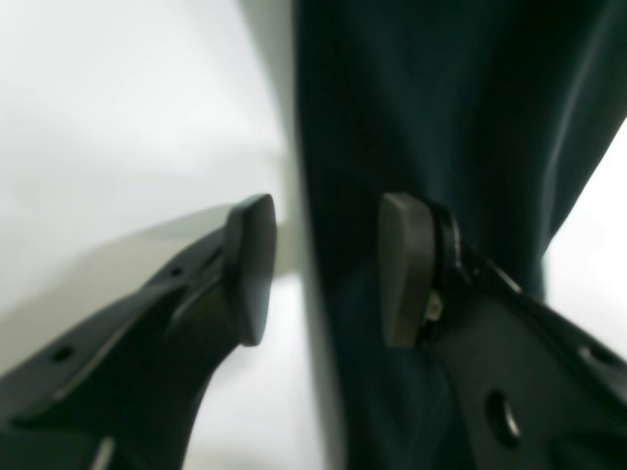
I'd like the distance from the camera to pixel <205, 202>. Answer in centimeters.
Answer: 11.5
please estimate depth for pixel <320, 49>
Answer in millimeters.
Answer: 117
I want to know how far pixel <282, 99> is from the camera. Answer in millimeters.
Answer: 120
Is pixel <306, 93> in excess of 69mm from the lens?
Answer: yes
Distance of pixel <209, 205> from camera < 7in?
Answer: yes
